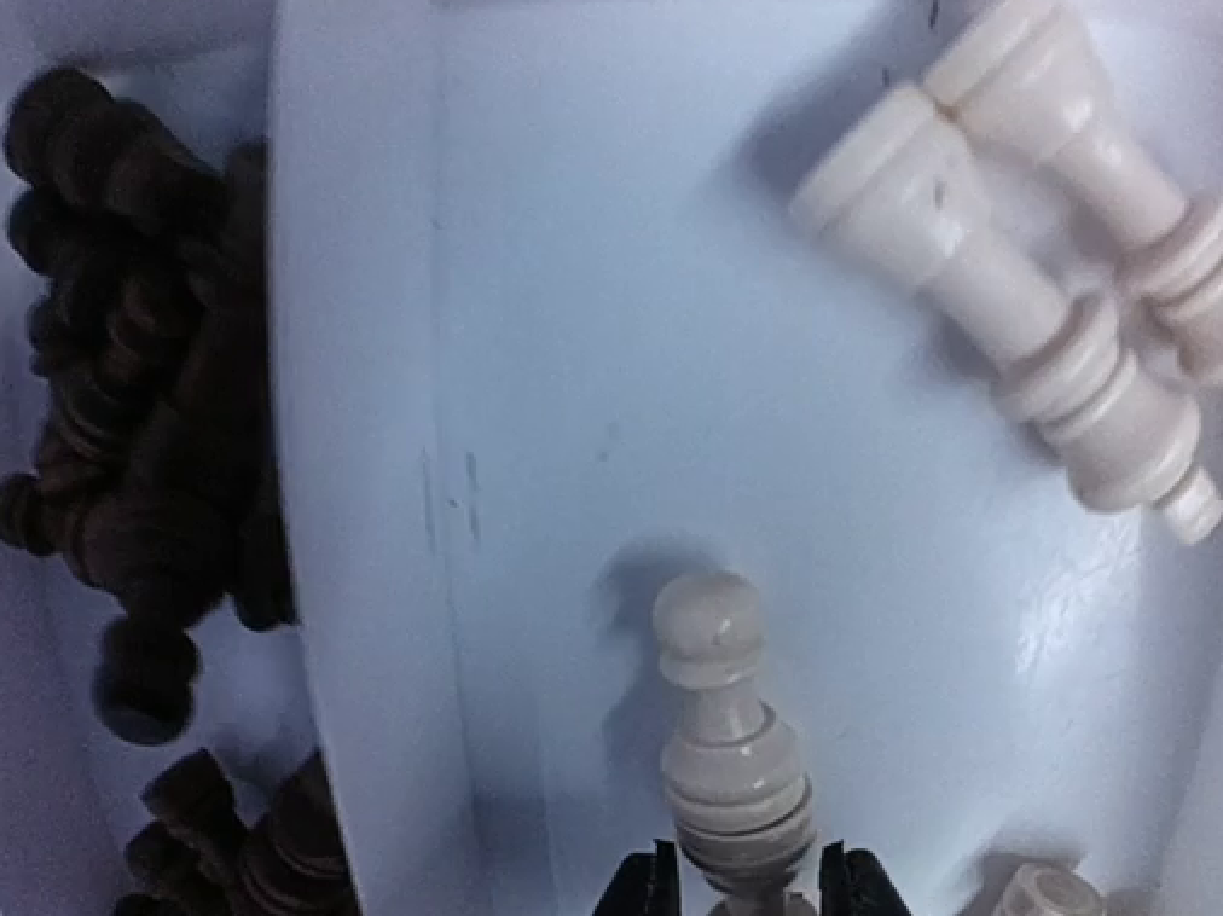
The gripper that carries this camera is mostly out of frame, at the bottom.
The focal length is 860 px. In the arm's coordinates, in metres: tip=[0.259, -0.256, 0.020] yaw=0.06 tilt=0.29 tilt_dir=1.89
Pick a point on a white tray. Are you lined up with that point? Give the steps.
White tray: at (576, 378)
Going straight down, the gripper lands at: (748, 882)
Error right in the image ≈ -0.018 m
Error up in the image ≈ 0.060 m
Image right, in the arm's axes = (cos(yaw), sin(yaw)) = (cos(0.06), sin(0.06)) = (0.998, 0.060)
Image up, in the arm's axes = (-sin(yaw), cos(yaw)) = (-0.060, 0.998)
Move = error right * image right + error up * image up = -0.018 * (0.998, 0.060) + 0.060 * (-0.060, 0.998) = (-0.022, 0.059) m
Target = tip + move = (0.259, -0.256) + (-0.022, 0.059) = (0.237, -0.197) m
Distance to move = sqrt((-0.022)^2 + 0.059^2) = 0.063 m
Lined up (within 0.02 m)? 0.063 >= 0.02, so no
